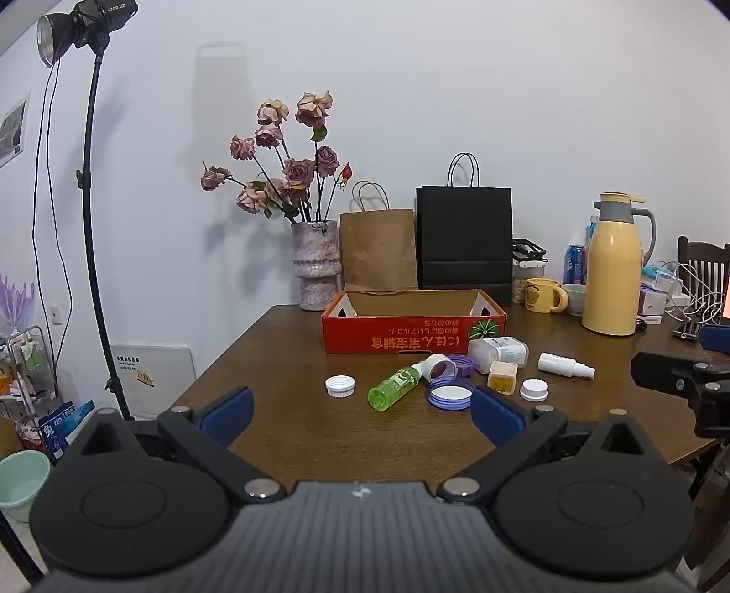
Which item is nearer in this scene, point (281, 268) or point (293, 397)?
point (293, 397)

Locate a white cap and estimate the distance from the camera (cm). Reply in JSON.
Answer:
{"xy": [341, 386], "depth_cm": 46.2}

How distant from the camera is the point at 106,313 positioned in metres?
1.077

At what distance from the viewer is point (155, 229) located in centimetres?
99.5

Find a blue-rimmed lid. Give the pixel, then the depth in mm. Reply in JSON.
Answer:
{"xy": [451, 396], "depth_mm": 422}

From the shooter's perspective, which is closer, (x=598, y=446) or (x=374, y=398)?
(x=598, y=446)

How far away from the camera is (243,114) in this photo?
898 millimetres

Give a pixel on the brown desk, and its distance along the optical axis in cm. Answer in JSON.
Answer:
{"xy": [283, 355], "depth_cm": 61.6}

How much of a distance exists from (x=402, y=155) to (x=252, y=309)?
0.658 metres

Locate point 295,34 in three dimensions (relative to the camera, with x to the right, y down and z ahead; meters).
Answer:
(-0.217, -0.864, 0.822)

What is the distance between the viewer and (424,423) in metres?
0.390

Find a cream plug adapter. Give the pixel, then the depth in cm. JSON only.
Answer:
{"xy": [501, 377], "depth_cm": 43.2}

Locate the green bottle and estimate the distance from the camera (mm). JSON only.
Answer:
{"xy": [394, 386], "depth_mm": 429}

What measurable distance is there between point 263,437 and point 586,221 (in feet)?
3.678

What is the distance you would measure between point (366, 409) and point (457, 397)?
0.120 meters

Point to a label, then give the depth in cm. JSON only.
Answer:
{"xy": [503, 351], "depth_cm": 48.9}

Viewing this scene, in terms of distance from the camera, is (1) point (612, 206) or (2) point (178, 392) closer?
(1) point (612, 206)

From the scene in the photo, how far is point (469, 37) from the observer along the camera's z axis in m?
0.802

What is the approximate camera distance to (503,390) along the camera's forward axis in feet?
1.424

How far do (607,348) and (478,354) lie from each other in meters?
0.312

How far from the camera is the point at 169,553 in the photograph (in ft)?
0.116

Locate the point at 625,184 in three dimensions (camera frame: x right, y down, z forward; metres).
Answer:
(0.936, -0.425, 0.890)

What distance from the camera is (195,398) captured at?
1.489 ft
